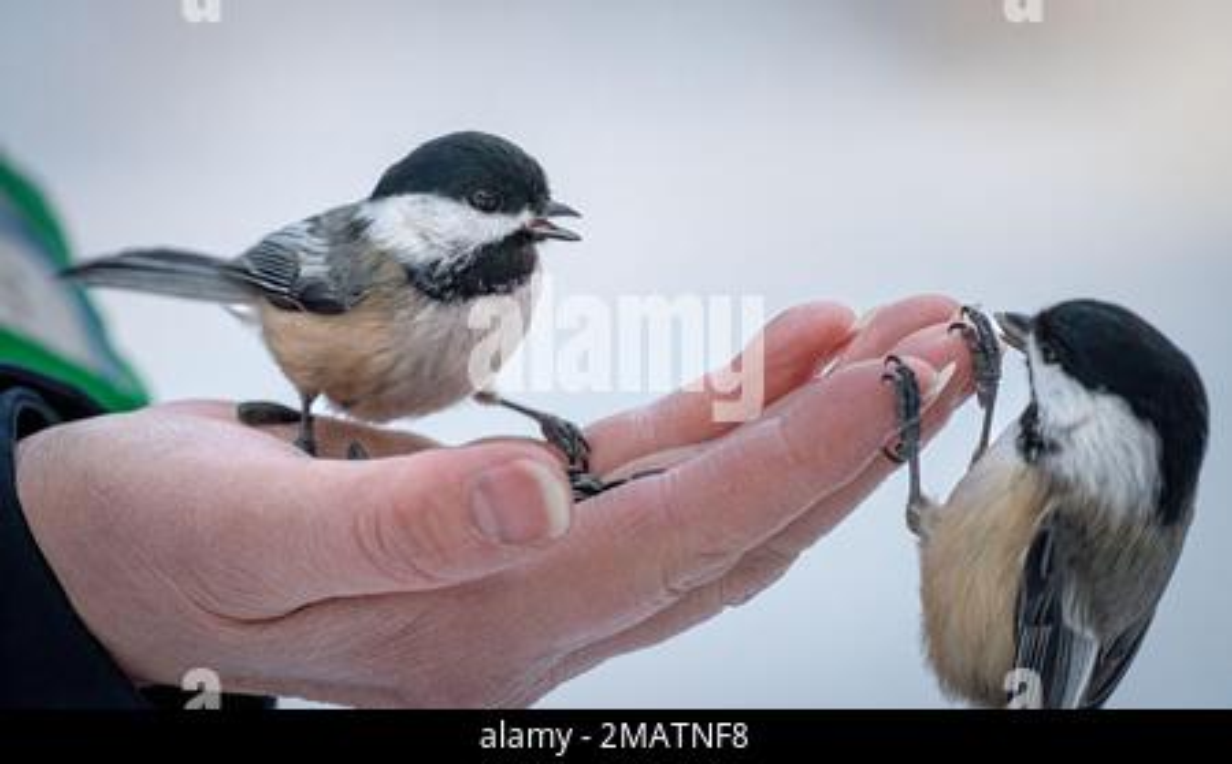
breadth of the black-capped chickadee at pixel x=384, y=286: 45 mm
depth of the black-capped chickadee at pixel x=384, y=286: 445 mm
